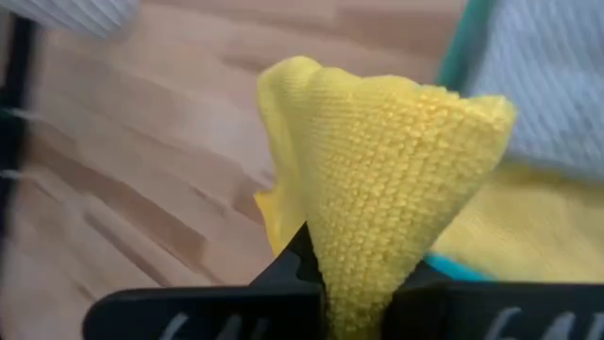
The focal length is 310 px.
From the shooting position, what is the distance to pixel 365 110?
0.246ft

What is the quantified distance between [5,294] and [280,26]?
0.69 metres

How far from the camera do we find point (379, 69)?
0.794ft

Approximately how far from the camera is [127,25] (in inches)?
15.41

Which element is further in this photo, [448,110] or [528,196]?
[528,196]

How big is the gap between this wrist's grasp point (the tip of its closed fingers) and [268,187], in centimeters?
18.7

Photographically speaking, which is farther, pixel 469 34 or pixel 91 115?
pixel 91 115

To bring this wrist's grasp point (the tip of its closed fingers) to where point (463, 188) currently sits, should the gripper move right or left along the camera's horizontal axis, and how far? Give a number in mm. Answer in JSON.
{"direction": "right", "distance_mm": 24}

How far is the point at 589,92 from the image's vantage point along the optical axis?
0.491 feet

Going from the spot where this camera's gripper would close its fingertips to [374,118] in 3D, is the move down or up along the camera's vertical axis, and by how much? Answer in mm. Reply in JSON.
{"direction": "up", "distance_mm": 31}

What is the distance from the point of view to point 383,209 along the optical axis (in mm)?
69

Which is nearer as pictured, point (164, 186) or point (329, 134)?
point (329, 134)

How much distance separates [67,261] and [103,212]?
12.2cm

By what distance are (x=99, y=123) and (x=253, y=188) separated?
0.28 metres

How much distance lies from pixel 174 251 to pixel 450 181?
349 mm

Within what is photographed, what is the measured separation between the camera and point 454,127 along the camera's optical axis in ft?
0.21

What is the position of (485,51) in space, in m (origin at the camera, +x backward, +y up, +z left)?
(-0.164, 0.065, -0.096)

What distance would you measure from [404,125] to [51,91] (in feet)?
2.02

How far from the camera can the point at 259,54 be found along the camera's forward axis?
11.65 inches

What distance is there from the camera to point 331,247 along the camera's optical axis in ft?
0.24

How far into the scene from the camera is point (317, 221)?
0.08m

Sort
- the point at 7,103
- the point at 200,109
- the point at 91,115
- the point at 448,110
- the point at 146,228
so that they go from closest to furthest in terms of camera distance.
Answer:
the point at 448,110 → the point at 200,109 → the point at 146,228 → the point at 91,115 → the point at 7,103

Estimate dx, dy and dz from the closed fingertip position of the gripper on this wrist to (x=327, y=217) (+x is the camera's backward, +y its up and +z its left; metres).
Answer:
(0.034, 0.007, 0.006)

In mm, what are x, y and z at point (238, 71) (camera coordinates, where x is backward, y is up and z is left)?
(-308, 101, 69)

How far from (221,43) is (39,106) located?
1.326 feet

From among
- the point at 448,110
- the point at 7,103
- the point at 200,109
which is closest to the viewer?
the point at 448,110

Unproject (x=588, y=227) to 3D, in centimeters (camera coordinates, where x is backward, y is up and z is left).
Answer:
(-15.8, -2.9, -14.6)
